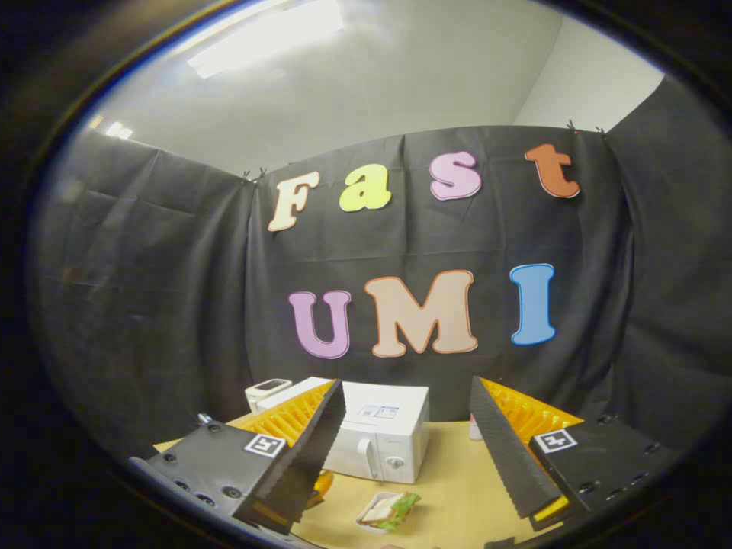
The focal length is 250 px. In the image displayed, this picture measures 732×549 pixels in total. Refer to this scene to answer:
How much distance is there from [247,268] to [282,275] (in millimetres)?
239

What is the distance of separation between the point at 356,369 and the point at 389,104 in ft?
5.68

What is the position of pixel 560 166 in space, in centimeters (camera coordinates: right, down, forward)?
(74.8, -51.1, 65.6)

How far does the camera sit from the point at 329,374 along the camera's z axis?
90.9 centimetres

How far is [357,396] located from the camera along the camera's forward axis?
0.62m

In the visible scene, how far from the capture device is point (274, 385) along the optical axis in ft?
2.90

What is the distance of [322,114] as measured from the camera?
1227 mm

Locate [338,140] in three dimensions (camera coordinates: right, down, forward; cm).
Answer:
(-17.8, -81.9, 114.5)

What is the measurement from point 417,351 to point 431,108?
1660 millimetres

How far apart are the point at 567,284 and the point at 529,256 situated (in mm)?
183

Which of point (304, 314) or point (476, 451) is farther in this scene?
point (304, 314)

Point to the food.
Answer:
(390, 509)

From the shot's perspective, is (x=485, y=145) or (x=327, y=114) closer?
(x=485, y=145)

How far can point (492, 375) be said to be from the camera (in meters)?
0.69

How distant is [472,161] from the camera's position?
799 mm

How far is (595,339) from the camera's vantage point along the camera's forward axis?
1.836 feet

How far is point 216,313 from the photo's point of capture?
0.95 m

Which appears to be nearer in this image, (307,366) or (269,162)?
(307,366)
